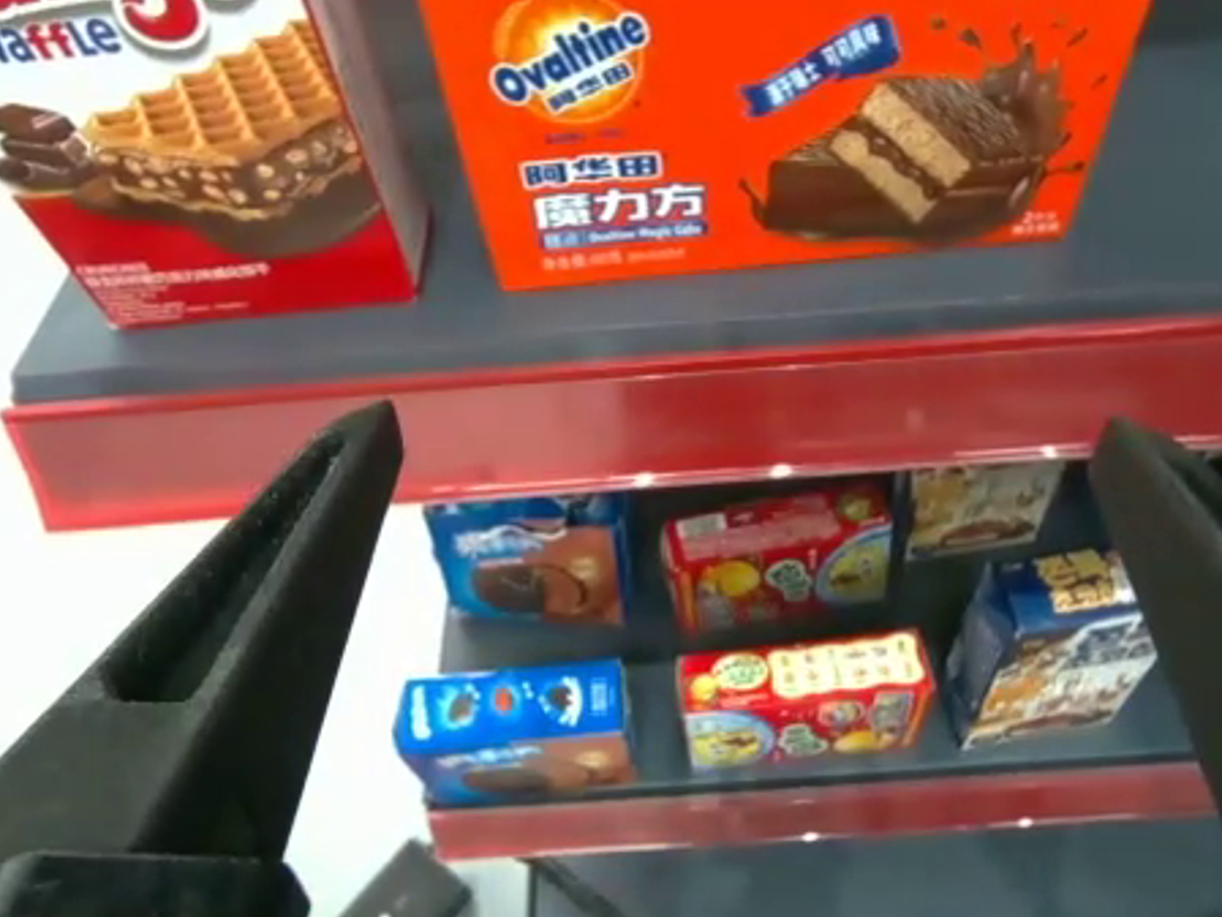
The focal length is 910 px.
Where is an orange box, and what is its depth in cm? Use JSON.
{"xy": [708, 129], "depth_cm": 23.2}
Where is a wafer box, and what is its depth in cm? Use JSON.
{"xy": [224, 208], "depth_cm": 24.4}
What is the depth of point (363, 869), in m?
1.056
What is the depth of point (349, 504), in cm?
11.0
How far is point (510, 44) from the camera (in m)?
0.211
